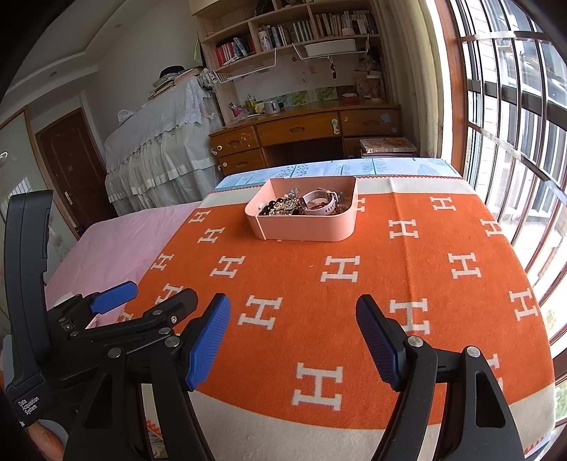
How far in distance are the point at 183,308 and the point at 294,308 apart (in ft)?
0.471

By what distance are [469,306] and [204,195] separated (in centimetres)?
157.7

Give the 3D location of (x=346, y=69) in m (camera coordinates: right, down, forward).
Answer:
(0.396, -1.283, 1.184)

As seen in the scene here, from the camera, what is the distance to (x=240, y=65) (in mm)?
1176

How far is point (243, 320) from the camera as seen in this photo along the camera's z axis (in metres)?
0.250

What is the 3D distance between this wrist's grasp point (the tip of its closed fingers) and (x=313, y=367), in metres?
0.107

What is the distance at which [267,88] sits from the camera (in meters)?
1.406

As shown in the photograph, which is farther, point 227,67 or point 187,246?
point 227,67

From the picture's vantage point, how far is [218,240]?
1.288 ft

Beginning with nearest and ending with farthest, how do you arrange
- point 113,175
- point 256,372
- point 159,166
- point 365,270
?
1. point 256,372
2. point 365,270
3. point 159,166
4. point 113,175

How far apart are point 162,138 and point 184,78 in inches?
19.99

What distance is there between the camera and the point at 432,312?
7.71 inches

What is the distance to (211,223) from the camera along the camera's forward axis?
0.447 m

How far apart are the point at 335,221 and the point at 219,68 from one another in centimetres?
160.2

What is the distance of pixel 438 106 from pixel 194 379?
0.859 metres

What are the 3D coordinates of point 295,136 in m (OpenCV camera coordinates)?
(0.014, -0.625, 1.161)

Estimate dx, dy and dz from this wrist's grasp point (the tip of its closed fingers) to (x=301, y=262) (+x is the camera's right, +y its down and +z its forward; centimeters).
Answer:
(1.0, -1.0, 17.4)

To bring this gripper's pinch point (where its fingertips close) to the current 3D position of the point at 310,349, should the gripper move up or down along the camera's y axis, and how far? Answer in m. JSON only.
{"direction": "down", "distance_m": 0.073}

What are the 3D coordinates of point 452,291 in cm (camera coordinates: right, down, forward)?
(19.0, 5.7, 20.4)

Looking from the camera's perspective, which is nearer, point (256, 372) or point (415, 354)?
point (415, 354)

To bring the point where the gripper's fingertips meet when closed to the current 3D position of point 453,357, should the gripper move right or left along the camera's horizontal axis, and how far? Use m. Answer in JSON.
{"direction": "right", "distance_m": 0.067}

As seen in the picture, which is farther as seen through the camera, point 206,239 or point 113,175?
point 113,175

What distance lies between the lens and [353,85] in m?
1.260

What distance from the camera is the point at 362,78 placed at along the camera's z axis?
1.117 metres

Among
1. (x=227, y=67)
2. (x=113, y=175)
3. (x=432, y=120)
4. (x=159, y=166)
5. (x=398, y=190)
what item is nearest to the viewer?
(x=398, y=190)

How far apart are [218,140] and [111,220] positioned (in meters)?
0.977

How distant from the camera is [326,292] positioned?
25.6cm
